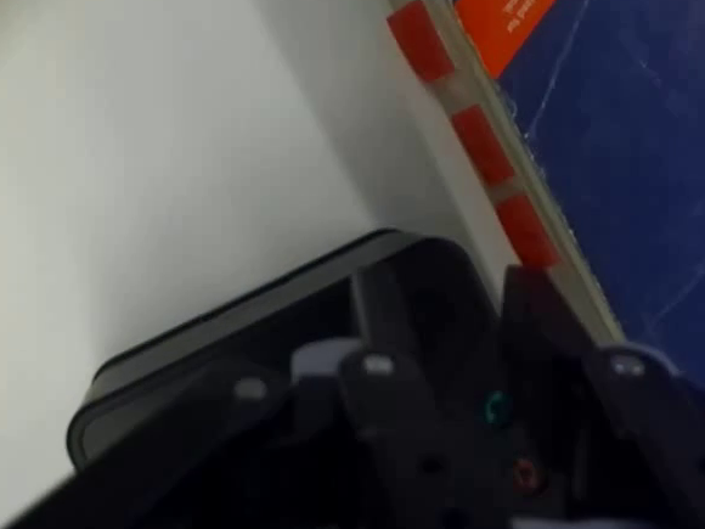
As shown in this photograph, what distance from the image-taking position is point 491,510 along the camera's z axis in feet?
0.305

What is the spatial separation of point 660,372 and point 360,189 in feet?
0.625

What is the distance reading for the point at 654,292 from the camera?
283 mm

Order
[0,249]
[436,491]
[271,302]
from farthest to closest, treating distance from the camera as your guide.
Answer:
[0,249]
[271,302]
[436,491]

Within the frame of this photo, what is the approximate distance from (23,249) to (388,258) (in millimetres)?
131

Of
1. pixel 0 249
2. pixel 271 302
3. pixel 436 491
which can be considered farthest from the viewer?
pixel 0 249

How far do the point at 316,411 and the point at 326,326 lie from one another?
0.116m

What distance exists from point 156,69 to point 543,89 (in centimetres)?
12.9

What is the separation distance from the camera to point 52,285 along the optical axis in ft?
0.973

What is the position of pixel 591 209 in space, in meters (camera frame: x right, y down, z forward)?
(0.073, -0.017, 0.279)

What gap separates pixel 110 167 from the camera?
0.979 feet

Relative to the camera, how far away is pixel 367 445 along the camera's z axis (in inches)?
4.06

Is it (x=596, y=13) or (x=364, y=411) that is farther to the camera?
(x=596, y=13)

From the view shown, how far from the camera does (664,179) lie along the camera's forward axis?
0.283 meters

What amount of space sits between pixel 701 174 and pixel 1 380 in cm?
23.6

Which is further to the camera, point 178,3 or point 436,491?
point 178,3

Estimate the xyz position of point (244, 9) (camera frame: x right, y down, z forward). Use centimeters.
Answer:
(-3.7, -8.9, 30.4)

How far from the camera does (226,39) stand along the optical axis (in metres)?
0.303

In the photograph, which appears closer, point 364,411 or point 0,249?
point 364,411

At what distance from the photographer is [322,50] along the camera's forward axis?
12.16 inches

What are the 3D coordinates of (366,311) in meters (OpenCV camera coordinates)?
(0.002, 0.008, 0.152)

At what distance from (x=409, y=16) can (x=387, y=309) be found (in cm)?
16.1

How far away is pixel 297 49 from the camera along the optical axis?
0.307 metres
